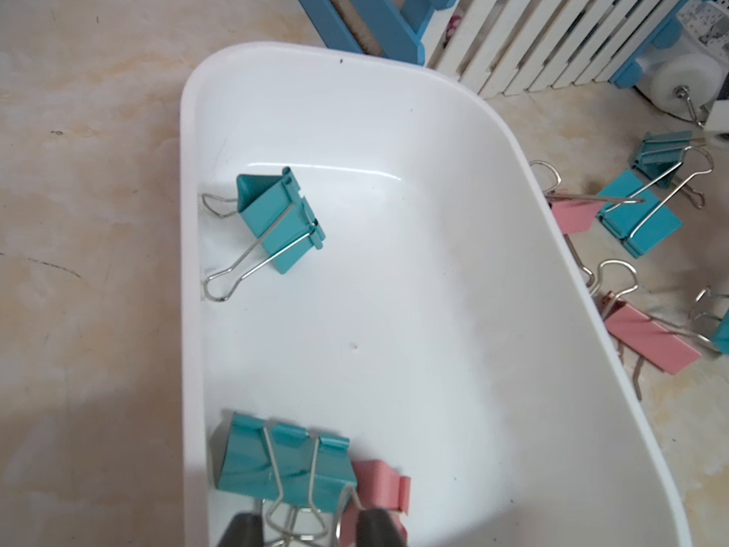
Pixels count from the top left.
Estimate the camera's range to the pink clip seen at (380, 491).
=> 16.6 centimetres
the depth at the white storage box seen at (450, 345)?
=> 23.5 centimetres
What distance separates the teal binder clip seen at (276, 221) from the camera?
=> 18.9 centimetres
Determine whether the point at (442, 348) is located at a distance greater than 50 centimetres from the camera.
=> no
